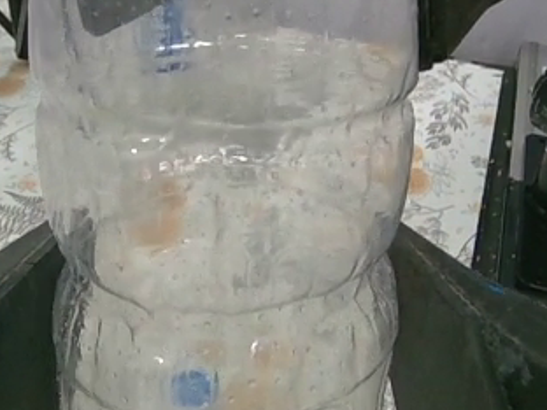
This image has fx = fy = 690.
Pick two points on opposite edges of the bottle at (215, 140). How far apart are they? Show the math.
True size ~ 5.7 cm
Edge pixels: (37, 140), (411, 140)
Size in pixels = 411 - 37 = 374 px
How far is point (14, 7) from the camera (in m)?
0.683
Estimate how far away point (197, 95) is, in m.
0.093
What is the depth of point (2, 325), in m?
0.097
